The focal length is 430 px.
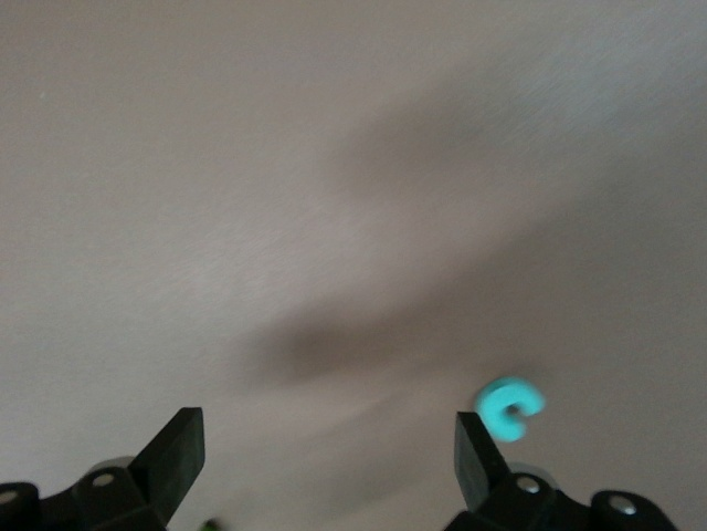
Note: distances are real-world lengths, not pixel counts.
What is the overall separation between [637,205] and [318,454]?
0.177 m

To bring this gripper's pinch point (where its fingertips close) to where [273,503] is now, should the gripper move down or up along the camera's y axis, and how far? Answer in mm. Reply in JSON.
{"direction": "down", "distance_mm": 51}

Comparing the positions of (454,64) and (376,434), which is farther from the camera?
(376,434)

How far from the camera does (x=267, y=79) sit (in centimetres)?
17.9

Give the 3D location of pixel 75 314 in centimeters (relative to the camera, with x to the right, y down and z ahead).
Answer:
(-13.3, 2.1, 20.1)

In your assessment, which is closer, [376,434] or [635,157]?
[635,157]

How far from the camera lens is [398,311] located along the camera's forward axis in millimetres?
189

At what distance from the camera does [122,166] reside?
0.620 ft

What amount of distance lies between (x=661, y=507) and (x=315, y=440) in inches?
6.28

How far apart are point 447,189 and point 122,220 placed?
0.145 metres

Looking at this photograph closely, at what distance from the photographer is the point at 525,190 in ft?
0.583

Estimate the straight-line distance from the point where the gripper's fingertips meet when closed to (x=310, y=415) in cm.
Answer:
3.7

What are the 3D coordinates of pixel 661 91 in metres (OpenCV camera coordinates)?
(0.121, -0.071, 0.169)

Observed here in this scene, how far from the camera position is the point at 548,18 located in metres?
0.168

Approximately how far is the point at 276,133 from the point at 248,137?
0.50 inches

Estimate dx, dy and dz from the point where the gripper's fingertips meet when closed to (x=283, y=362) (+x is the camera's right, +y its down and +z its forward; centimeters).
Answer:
(-2.3, -2.0, 3.2)

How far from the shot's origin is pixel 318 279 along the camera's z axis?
189mm

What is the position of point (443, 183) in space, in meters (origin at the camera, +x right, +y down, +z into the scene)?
(0.036, -0.037, 0.180)

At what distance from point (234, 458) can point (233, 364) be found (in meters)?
0.047

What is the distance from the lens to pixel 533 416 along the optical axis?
191 mm

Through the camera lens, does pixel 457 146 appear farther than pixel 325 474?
No

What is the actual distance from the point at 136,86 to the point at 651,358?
252mm

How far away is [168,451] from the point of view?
12.3 centimetres

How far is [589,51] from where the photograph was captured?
0.553ft

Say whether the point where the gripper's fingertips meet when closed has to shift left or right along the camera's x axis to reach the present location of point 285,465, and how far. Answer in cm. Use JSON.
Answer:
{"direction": "left", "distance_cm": 2.4}
